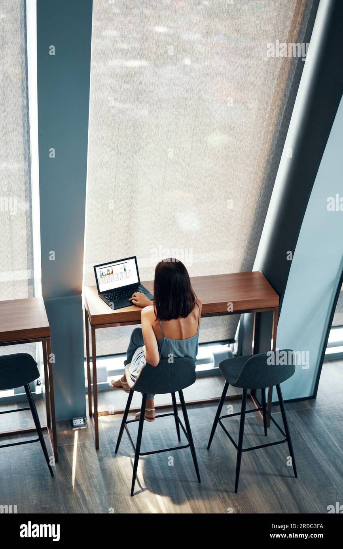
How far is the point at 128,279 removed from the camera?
3545 mm

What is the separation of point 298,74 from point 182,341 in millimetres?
1826

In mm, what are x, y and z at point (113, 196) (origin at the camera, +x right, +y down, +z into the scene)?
(-380, -511, 3410)

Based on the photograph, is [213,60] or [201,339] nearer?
[213,60]

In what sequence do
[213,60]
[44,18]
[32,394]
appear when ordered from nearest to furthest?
[44,18] → [213,60] → [32,394]

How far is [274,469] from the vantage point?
3.43 meters

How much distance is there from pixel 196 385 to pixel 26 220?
1.90 meters

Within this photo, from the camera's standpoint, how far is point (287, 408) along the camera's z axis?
4.02m

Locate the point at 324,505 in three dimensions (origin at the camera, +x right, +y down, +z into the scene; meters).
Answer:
(0.94, 1.42, 3.17)

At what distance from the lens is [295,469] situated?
11.1ft

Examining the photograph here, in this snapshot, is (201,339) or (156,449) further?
(201,339)

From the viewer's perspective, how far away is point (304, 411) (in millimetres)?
3990

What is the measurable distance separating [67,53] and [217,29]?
91 centimetres

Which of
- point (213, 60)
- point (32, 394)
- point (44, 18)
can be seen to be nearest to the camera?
point (44, 18)

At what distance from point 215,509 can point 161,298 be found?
4.35 ft

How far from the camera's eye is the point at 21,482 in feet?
10.7

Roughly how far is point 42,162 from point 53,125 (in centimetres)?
23

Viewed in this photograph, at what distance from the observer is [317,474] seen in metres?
3.40

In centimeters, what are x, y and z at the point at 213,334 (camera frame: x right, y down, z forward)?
(35, 50, 430)

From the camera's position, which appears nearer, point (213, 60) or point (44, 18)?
point (44, 18)

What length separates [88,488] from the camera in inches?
128

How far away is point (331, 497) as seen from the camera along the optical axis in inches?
127

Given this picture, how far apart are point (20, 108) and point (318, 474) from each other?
2937 millimetres
